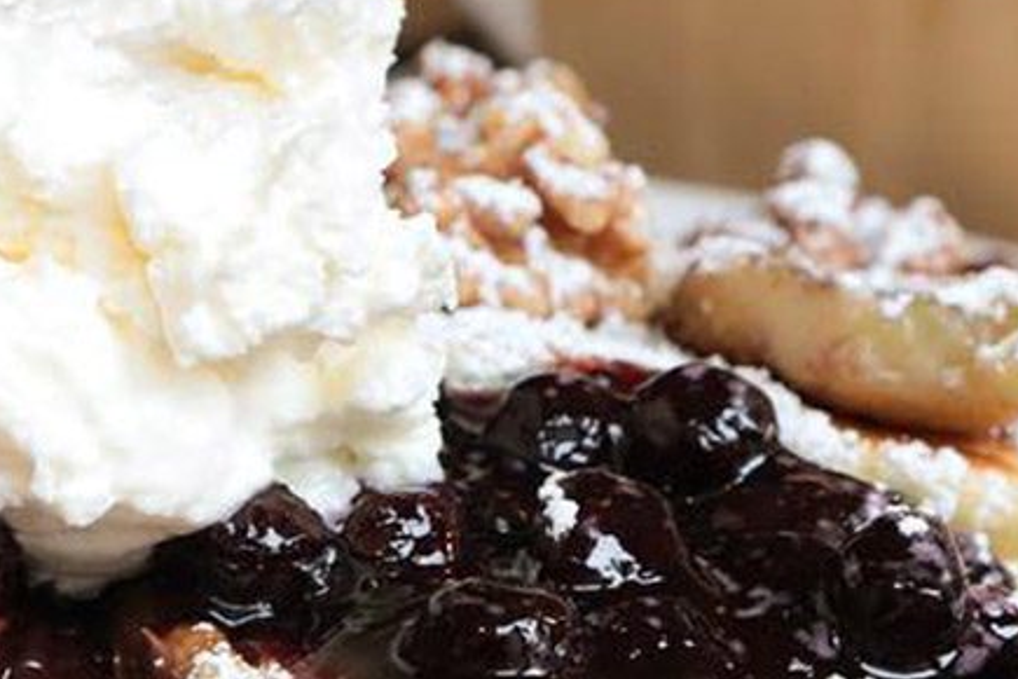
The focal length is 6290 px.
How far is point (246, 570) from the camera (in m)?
0.433
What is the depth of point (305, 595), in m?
0.434
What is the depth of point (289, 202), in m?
0.428
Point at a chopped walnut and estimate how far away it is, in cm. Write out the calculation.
Location: (520, 186)
Opposite edges: (417, 55), (633, 317)
Size in the image = sqrt((633 - 417)^2 + (317 - 55)^2) = 340 px
True size ≈ 2.7 cm
Distance = focal length * true size / size in the image = 6290 * 2.7 / 340 = 50.0 cm
